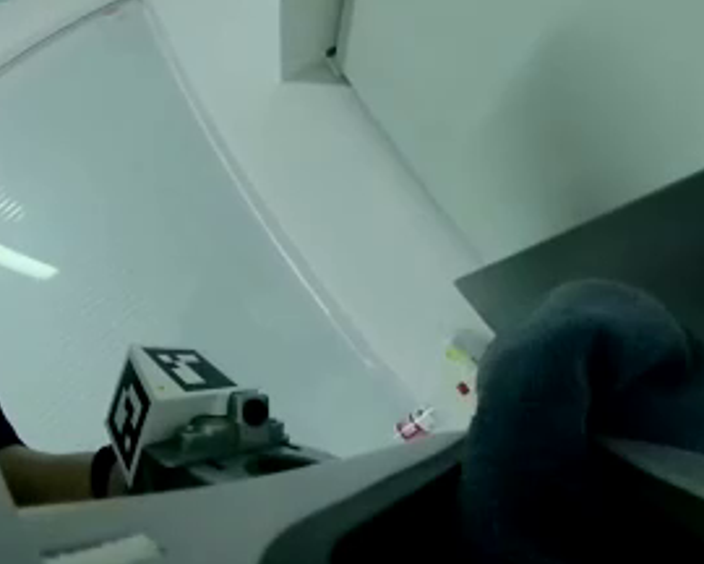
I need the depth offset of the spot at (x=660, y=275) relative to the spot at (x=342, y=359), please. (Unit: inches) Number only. -29.1
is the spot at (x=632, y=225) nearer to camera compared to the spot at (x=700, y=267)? No.
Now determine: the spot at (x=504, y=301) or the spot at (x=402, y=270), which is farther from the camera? spot at (x=402, y=270)
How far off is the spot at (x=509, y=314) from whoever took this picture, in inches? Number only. 26.5
